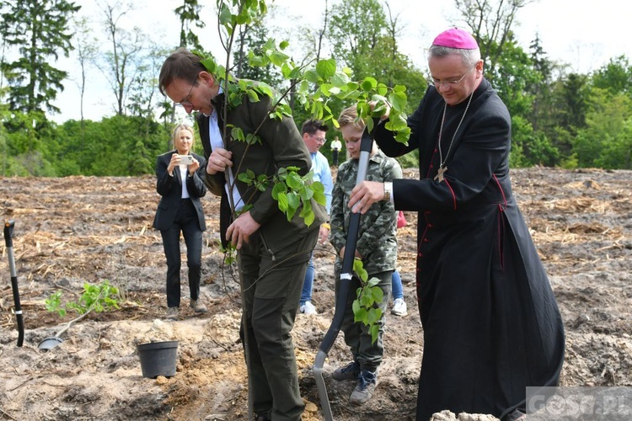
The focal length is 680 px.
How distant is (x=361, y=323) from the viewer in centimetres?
437

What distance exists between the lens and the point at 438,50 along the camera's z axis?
10.6ft

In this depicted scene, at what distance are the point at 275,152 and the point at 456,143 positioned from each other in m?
0.91

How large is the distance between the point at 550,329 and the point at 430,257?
713 millimetres

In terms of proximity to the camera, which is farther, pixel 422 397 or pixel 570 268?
pixel 570 268

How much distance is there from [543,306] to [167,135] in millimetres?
37244

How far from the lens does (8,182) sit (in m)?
20.7

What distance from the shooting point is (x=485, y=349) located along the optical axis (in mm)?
3441

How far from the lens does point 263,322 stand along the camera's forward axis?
3545 mm

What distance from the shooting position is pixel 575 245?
1098 cm

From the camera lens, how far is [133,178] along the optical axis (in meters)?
22.4

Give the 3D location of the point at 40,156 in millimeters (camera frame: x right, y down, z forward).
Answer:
(-15107, -2975, 37281)

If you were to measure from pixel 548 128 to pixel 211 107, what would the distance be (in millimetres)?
55052

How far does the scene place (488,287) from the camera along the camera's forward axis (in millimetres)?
3438

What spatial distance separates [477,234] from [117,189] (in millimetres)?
17212

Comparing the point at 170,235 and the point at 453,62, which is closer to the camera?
the point at 453,62

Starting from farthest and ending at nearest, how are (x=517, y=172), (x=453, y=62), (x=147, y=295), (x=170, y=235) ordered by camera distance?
(x=517, y=172), (x=147, y=295), (x=170, y=235), (x=453, y=62)

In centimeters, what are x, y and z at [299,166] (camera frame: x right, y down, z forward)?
(-8, -23, 349)

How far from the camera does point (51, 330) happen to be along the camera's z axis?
649 cm

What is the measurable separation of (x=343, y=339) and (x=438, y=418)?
2.70 m

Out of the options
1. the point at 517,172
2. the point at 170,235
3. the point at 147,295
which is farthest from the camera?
the point at 517,172

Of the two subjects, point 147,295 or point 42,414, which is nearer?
point 42,414

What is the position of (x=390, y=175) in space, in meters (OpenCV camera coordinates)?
(0.51, -0.24, 4.66)
